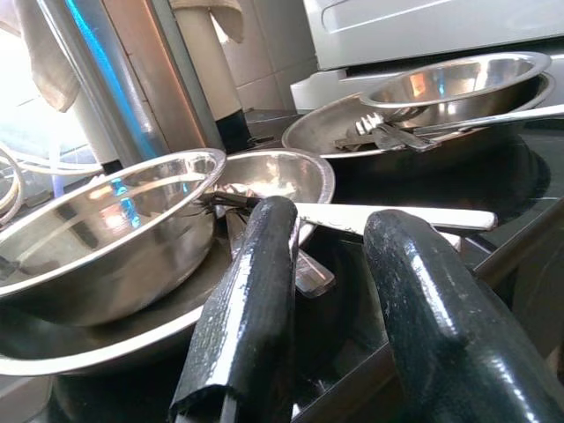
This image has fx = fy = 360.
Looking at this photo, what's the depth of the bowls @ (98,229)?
approximately 22.0 cm
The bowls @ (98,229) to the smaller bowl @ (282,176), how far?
approximately 12.0 cm
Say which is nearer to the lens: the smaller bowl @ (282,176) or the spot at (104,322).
the spot at (104,322)
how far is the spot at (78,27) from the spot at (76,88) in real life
approximately 12.5 cm
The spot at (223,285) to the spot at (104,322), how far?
approximately 14.0 cm
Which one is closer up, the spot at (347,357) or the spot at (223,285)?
the spot at (223,285)
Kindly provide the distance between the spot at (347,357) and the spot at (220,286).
approximately 8.0 cm
